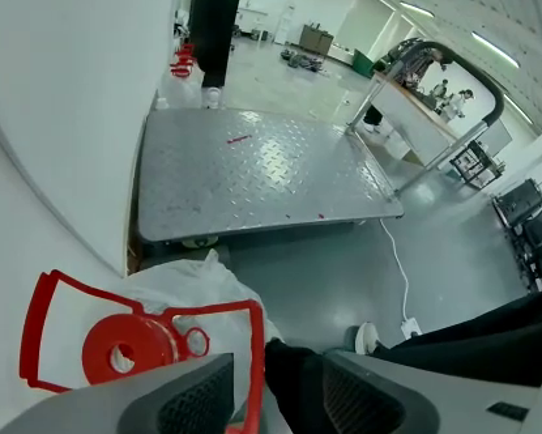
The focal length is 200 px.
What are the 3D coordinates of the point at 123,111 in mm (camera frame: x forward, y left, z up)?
(487, 420, 323)

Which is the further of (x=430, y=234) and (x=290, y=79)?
(x=290, y=79)

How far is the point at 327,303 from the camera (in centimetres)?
65.5

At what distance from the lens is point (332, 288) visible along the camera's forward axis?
69.7 cm

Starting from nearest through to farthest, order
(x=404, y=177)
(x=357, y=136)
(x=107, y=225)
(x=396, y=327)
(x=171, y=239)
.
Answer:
(x=107, y=225), (x=171, y=239), (x=396, y=327), (x=357, y=136), (x=404, y=177)

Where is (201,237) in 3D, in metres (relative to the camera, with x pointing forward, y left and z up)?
(0.506, 0.183, -0.049)

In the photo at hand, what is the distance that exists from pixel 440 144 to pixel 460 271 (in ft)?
3.382

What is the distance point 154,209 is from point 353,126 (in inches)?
41.60

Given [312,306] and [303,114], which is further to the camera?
[303,114]

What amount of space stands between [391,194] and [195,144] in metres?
0.845

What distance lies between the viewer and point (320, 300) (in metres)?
0.658

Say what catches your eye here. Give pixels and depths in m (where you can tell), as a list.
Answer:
- grey floor (307, 273): 0.705 m
- black trouser leg (517, 319)
- thin red handle (256, 365)
- white shoe (366, 339): 0.578 m
- flat grey metal cart (256, 169): 0.686 m
- round red cap (122, 349)

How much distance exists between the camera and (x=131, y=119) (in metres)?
0.568

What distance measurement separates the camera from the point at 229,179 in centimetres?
62.6

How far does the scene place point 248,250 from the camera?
69.9cm

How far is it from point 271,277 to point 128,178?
0.561 metres

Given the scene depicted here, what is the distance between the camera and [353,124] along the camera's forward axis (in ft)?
3.425

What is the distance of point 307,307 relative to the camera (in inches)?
24.72
